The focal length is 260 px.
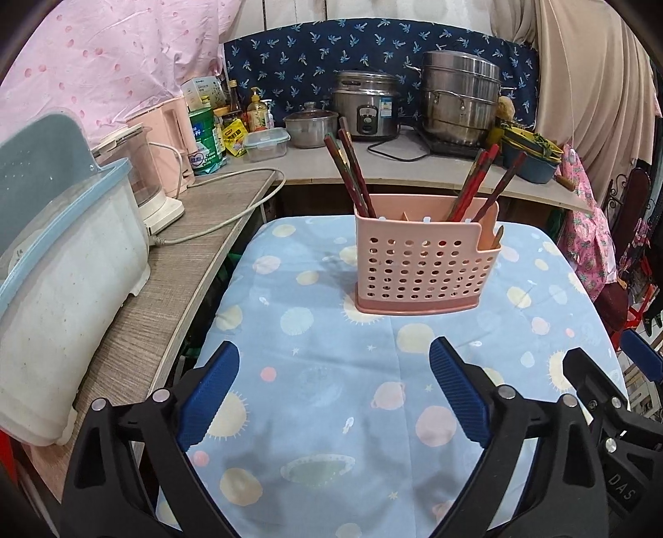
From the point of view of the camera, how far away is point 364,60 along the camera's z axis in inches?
31.20

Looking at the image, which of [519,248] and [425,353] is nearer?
[425,353]

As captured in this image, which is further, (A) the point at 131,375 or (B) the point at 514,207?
(B) the point at 514,207

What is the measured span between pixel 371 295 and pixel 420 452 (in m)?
0.20

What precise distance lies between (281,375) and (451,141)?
0.83m

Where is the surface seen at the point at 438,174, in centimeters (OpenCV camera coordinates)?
(28.4, -25.2, 60.9)

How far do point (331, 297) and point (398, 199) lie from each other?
0.17 metres

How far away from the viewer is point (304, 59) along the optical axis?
81.7 centimetres

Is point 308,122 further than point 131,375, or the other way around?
point 308,122

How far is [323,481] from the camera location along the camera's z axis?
18.9 centimetres

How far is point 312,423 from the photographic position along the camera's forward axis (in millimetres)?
237

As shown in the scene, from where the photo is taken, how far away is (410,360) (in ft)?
0.93

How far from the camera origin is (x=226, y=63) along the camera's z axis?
812mm

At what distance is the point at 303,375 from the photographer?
0.28 meters

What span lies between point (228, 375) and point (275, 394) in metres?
0.19

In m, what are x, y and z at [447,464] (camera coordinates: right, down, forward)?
(0.120, 0.205, 0.185)

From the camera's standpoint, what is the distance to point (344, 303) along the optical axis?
1.176ft

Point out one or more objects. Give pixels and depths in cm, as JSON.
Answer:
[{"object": "kettle", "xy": [140, 182], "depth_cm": 45.8}, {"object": "blue dotted tablecloth", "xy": [331, 372], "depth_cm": 28.2}, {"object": "back counter", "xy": [394, 169], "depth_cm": 62.2}, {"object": "rice cooker", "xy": [367, 110], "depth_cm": 72.2}, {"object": "wooden side counter", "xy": [165, 282], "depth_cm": 31.9}, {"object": "pink perforated utensil holder", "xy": [419, 265], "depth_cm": 28.1}]
